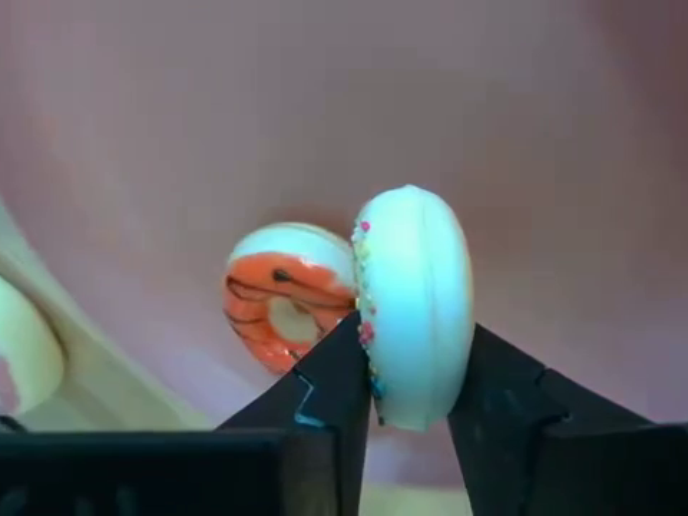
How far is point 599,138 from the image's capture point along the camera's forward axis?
0.320 feet

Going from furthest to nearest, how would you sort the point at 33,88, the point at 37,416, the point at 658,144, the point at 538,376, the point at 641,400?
the point at 37,416
the point at 33,88
the point at 641,400
the point at 658,144
the point at 538,376

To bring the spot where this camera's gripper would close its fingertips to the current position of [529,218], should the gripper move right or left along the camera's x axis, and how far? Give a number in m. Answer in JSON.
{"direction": "right", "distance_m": 0.029}

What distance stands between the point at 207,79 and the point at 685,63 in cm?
11.4

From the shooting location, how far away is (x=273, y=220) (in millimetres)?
148

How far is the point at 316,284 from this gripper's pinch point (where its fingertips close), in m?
0.03

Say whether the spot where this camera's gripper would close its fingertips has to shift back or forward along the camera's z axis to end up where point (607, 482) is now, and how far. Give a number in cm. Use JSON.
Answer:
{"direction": "back", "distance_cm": 6.4}

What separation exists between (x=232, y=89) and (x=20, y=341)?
16.3 centimetres

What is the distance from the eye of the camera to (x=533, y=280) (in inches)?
4.65

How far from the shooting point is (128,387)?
0.24 m

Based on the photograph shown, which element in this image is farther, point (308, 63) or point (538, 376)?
point (308, 63)

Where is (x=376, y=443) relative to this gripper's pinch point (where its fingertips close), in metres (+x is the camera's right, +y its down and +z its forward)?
(-0.006, 0.045, 0.050)

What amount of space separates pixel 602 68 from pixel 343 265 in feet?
0.25

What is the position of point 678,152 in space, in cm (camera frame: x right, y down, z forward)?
(6.7, -2.1, 8.9)

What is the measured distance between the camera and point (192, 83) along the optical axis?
0.14 meters

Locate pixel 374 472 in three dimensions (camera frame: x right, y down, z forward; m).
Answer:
(0.011, 0.075, 0.163)

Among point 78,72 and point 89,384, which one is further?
point 89,384

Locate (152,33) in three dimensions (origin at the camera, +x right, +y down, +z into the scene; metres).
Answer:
(-0.053, -0.062, 0.131)

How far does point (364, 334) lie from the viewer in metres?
0.08

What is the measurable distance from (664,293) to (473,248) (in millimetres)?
45

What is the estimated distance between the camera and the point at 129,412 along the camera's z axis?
0.25 meters

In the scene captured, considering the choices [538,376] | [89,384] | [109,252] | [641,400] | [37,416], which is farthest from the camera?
[37,416]

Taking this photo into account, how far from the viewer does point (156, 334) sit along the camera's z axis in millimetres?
168

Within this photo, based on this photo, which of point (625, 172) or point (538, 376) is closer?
point (538, 376)

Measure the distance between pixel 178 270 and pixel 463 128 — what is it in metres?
0.11

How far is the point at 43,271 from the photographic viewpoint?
0.706ft

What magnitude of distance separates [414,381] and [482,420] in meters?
0.01
